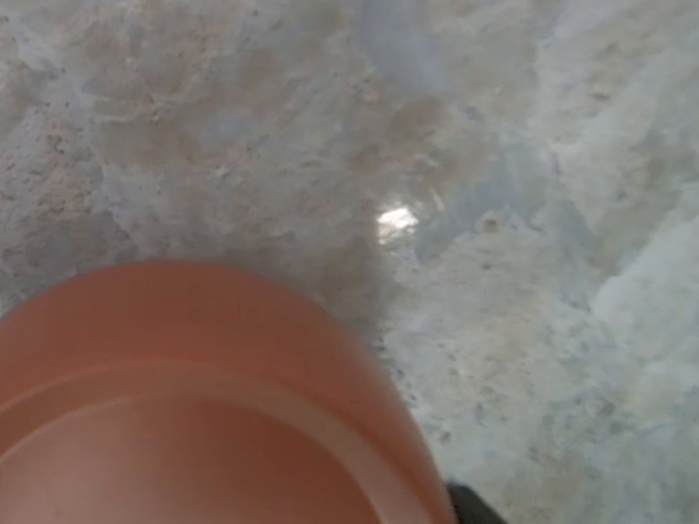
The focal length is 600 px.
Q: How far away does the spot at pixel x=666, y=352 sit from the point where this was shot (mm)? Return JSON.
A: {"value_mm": 136}
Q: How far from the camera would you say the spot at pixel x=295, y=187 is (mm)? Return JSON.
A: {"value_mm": 103}
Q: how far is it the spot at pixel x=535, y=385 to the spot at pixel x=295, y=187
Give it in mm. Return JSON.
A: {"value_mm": 63}
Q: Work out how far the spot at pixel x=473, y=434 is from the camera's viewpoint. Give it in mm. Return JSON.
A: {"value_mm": 138}
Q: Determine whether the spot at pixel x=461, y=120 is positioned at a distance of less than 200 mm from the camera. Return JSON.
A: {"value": true}
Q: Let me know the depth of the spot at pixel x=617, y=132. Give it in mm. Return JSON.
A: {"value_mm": 110}
